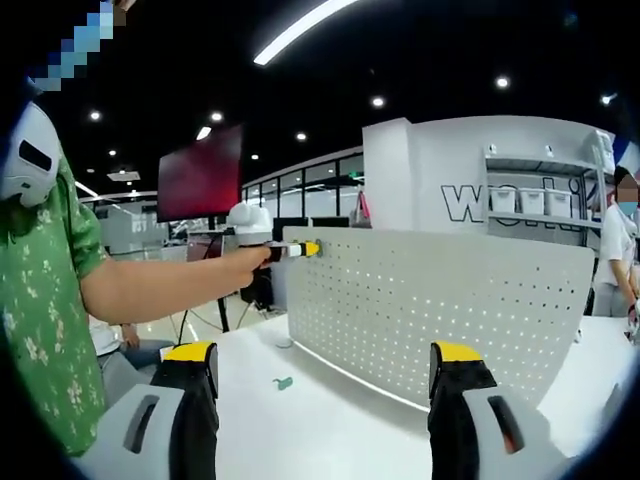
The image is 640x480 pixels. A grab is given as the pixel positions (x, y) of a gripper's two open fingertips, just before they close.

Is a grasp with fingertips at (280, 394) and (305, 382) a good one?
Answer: No

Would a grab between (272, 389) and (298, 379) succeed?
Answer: Yes

